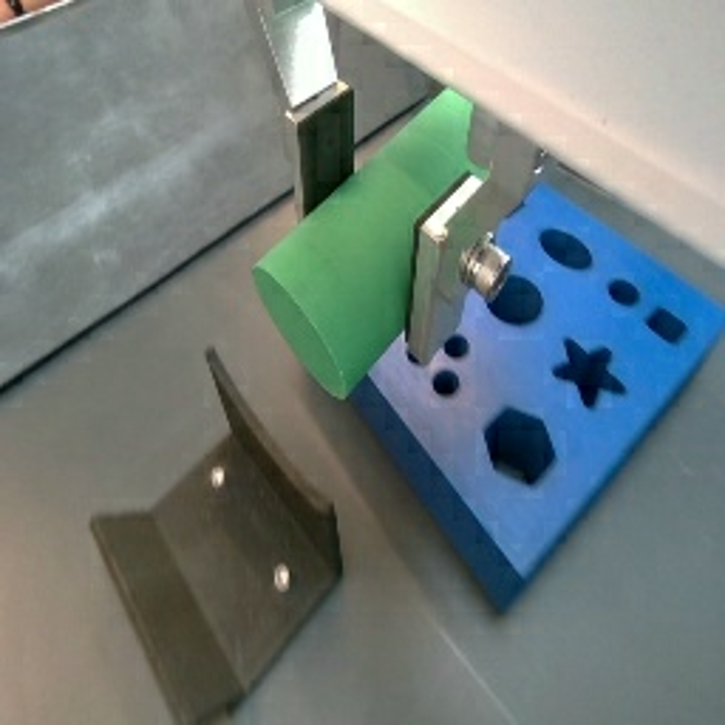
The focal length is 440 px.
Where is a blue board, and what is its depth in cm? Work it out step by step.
Location: (511, 434)
Endpoints: (426, 506), (630, 245)
Size in pixels = √((630 - 426)² + (506 - 245)²) = 331 px
Physical size ≈ 23.2 cm
Depth = focal length · physical size / size in pixels = 440 · 23.2 / 331 = 30.8 cm
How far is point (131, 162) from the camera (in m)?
0.425
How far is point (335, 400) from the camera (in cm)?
35.2
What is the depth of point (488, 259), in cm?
11.3
